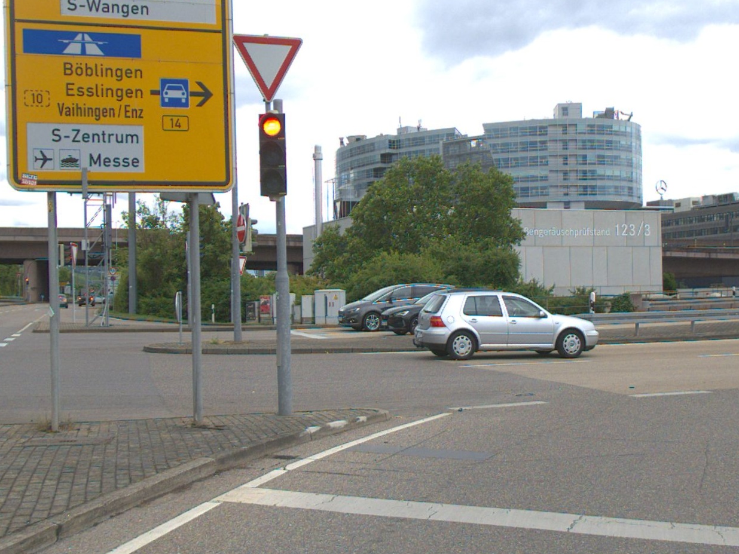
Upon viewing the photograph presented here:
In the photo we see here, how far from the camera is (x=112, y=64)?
10.1 m

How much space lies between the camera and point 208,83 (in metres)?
10.3

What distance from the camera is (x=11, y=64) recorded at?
32.2ft

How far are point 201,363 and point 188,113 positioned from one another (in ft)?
34.9

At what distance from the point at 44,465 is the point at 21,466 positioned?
0.17 meters

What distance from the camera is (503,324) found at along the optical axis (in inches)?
823

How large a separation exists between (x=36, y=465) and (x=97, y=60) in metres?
4.26

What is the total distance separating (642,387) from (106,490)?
33.8 feet

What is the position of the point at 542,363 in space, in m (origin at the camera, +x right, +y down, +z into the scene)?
(3.58, 1.70, 19.85)

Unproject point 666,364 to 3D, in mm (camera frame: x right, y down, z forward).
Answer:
(5916, 1667, 19039)

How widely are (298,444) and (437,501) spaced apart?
2.73 metres

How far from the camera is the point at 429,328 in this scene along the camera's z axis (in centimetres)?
2064

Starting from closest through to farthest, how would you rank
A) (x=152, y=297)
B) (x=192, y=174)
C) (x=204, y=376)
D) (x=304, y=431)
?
(x=304, y=431), (x=192, y=174), (x=204, y=376), (x=152, y=297)

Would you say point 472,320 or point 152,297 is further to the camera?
point 152,297

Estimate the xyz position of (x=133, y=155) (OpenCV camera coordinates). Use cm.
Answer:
(-244, -119, 1005)

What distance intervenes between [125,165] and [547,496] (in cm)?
552

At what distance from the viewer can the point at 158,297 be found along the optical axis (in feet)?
210

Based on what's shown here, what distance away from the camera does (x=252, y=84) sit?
35.7 feet

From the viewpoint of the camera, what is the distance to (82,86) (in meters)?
9.97

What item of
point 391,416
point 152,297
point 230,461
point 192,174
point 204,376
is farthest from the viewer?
point 152,297

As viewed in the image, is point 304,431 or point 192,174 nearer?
point 304,431

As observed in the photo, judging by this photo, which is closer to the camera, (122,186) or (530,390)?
(122,186)

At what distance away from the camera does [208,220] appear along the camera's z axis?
5679 cm
